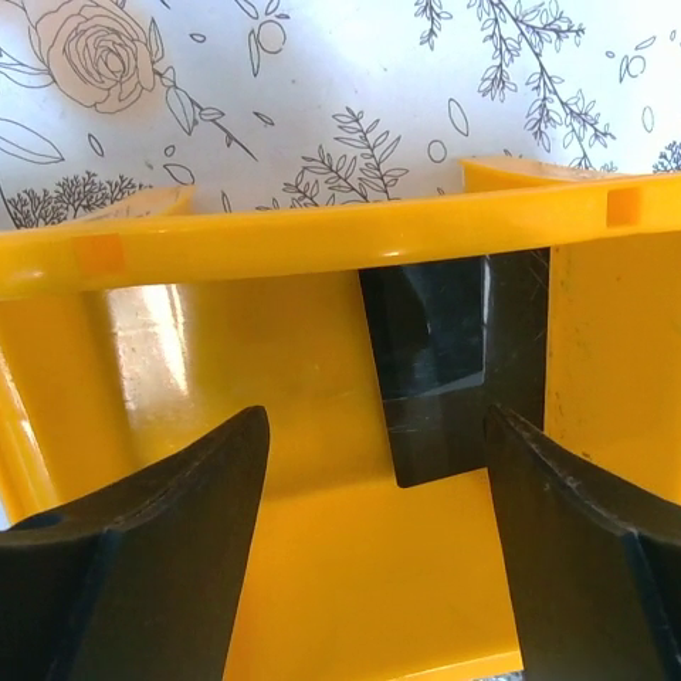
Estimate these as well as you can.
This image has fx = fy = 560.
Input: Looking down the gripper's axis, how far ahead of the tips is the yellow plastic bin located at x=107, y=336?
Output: ~2.5 cm.
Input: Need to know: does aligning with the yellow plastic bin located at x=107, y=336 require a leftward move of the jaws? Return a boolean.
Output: True
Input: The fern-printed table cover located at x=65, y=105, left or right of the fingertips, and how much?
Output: Left 8.0 cm.
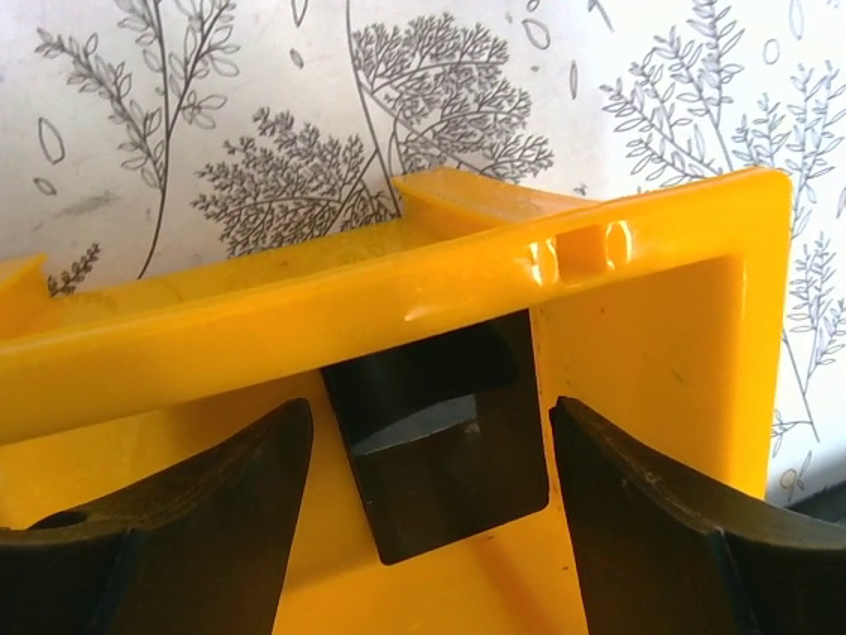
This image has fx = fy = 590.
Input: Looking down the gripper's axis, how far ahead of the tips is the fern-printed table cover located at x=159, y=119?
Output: ~3.3 cm.
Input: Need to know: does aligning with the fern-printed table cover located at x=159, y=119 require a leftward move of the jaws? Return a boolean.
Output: True
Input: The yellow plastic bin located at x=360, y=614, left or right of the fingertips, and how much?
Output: Left 1.9 cm.
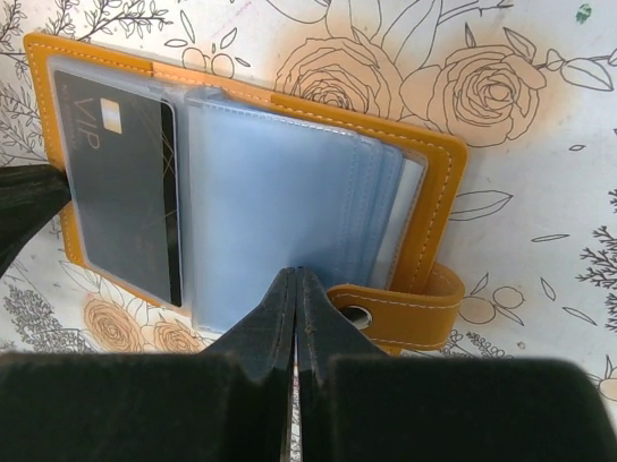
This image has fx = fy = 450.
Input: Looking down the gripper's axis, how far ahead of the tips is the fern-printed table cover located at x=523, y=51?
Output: ~1.7 cm.
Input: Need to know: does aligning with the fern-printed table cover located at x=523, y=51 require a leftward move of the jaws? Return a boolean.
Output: False
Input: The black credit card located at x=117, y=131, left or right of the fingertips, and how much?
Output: Left 6.3 cm.
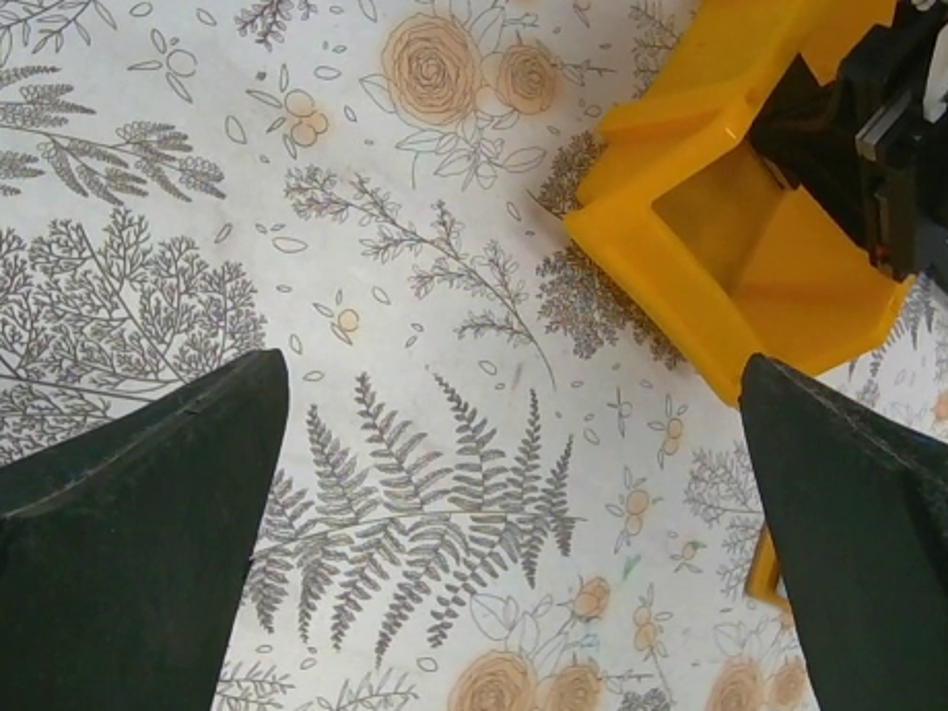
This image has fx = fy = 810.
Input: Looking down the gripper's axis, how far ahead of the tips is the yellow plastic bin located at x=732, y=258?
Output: ~16.3 cm.
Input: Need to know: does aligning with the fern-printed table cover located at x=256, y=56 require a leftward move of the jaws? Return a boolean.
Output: True
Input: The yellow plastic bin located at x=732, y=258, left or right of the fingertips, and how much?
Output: Right 9.8 cm.
